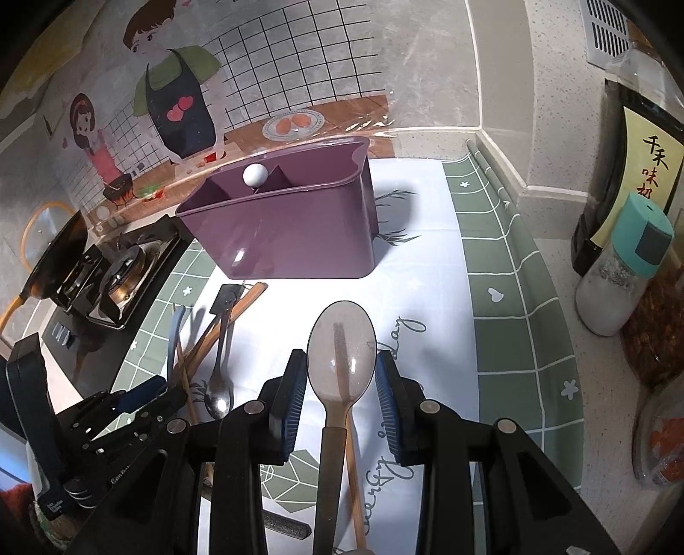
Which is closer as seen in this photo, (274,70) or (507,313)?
(507,313)

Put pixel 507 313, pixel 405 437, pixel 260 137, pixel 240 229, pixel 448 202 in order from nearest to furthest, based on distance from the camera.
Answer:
pixel 405 437, pixel 507 313, pixel 240 229, pixel 448 202, pixel 260 137

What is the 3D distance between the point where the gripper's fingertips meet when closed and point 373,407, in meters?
0.06

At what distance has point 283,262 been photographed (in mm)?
251

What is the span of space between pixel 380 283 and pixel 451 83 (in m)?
0.33

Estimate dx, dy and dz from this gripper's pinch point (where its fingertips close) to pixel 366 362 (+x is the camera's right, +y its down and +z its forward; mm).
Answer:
(11, -2, -5)

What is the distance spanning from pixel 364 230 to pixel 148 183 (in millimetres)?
665

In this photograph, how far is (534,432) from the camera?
0.399 ft

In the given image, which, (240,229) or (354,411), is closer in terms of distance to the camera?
(354,411)

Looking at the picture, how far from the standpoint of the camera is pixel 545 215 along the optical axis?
0.680 ft

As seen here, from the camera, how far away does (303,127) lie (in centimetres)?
38.9

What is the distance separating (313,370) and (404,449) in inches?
2.58

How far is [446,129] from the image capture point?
339mm

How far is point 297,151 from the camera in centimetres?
22.9

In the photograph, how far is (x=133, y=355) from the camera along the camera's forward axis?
250 millimetres

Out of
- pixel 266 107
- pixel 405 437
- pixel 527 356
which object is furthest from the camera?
pixel 266 107

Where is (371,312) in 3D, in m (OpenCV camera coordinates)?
(0.026, 0.019, 0.223)

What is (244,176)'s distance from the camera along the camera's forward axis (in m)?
0.20

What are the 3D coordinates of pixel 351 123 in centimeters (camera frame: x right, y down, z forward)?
(1.7, -27.3, 36.9)

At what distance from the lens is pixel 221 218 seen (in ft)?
0.70

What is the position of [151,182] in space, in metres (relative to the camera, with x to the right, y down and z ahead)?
(-0.505, -0.287, 0.523)

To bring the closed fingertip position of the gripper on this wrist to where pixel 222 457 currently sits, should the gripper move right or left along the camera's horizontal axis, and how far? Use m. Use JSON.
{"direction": "left", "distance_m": 0.032}

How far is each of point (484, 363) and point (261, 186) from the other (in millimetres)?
239

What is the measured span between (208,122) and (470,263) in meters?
0.51

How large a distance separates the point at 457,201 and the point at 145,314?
0.45m

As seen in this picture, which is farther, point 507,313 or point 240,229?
point 240,229

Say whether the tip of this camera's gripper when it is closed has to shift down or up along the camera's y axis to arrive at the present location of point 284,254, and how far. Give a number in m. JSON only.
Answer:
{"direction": "up", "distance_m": 0.070}
